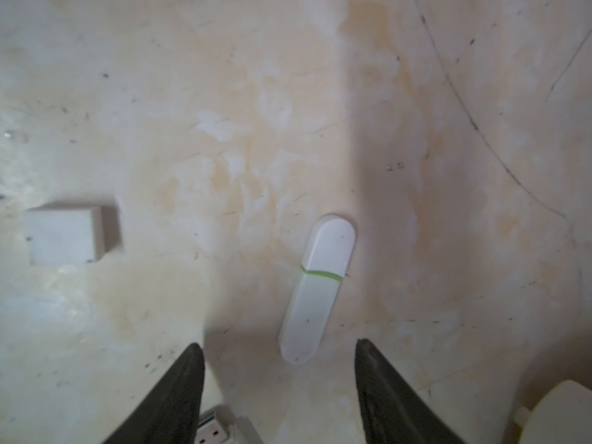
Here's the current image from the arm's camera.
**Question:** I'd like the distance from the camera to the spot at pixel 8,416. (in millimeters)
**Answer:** About 83 mm from the camera.

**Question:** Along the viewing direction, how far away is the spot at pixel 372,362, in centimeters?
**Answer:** 8.4 cm, roughly.

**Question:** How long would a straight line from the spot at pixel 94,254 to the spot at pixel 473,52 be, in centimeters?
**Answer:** 15.7 cm

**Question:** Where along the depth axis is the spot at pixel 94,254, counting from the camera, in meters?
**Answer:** The depth is 0.075 m.

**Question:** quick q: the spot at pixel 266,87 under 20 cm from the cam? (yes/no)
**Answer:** yes

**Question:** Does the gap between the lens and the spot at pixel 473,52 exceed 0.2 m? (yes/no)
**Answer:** no

